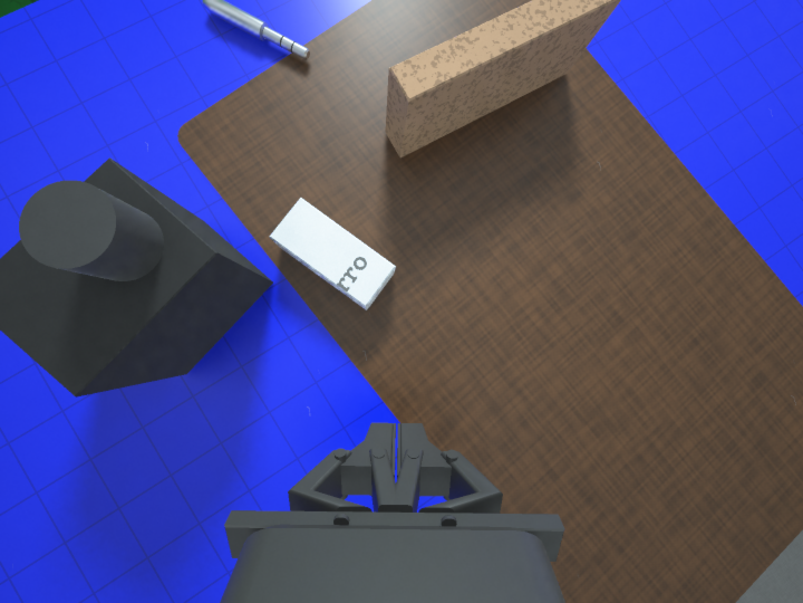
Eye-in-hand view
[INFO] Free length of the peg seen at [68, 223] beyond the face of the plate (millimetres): 25
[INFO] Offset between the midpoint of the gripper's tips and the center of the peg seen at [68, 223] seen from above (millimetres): 130
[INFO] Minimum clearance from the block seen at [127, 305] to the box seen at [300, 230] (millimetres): 18
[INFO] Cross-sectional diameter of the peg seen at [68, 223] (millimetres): 27
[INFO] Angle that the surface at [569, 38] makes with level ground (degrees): 90
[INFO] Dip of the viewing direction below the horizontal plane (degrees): 83
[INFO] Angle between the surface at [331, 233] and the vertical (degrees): 90
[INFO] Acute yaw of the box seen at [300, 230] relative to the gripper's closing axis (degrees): 35
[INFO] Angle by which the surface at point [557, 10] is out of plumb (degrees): 90
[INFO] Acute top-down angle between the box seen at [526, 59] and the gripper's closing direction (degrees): 30
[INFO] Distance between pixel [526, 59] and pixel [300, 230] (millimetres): 152
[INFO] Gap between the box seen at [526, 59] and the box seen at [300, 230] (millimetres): 61
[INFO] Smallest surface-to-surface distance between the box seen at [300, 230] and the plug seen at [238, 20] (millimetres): 95
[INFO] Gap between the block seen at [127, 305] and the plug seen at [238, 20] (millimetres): 116
